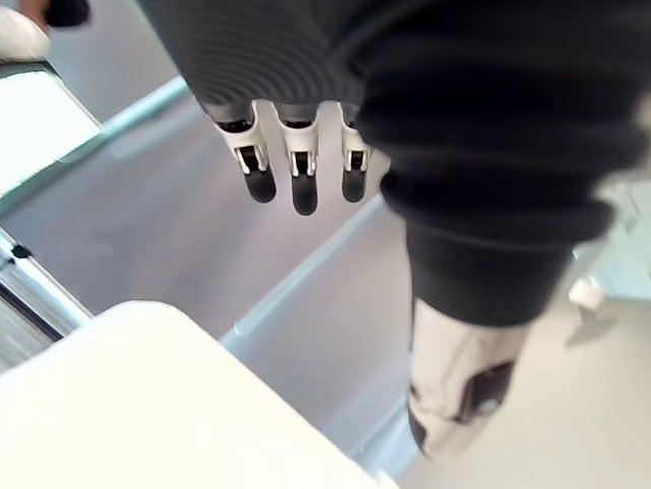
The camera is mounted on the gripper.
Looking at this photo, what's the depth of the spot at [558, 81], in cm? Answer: 4.8 cm
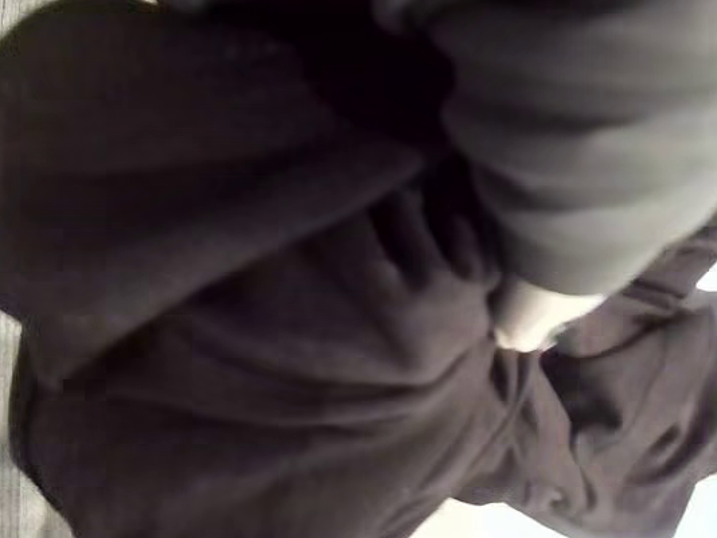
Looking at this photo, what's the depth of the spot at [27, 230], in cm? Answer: 8.8 cm
